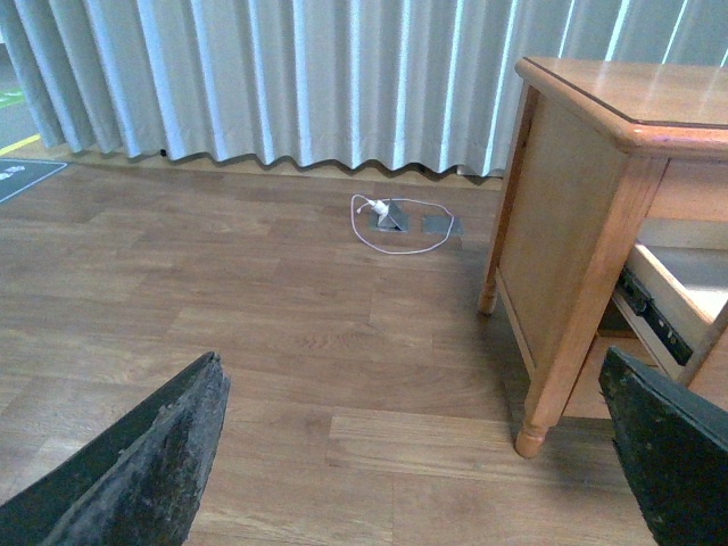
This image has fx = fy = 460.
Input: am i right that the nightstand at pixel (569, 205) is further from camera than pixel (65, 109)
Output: No.
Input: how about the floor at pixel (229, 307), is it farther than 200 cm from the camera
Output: No.
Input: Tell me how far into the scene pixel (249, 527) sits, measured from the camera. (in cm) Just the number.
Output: 60.2
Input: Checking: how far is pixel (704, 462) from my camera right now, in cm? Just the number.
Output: 7.0
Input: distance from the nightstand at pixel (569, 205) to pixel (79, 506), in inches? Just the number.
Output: 22.9
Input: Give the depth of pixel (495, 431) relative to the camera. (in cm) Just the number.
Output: 74.3
